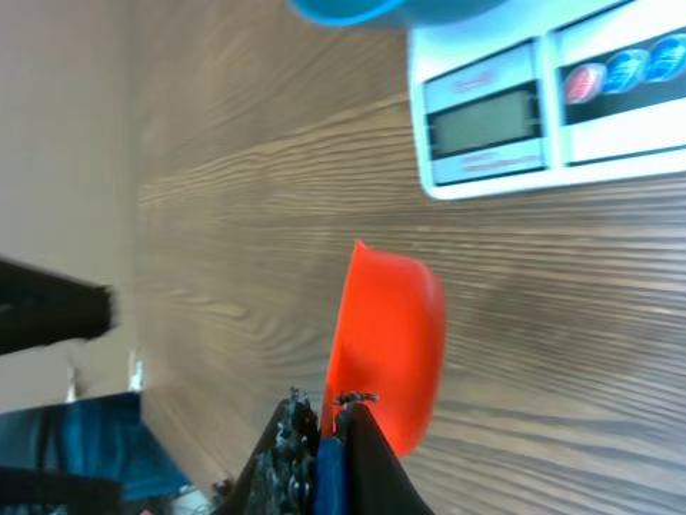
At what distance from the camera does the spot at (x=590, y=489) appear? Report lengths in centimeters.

20.4

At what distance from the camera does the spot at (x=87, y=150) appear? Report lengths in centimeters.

79.3

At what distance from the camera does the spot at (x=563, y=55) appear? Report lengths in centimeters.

18.6

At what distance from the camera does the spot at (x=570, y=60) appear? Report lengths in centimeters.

18.5

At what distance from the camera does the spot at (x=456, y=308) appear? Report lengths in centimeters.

26.0

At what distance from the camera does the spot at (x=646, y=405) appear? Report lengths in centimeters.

18.5

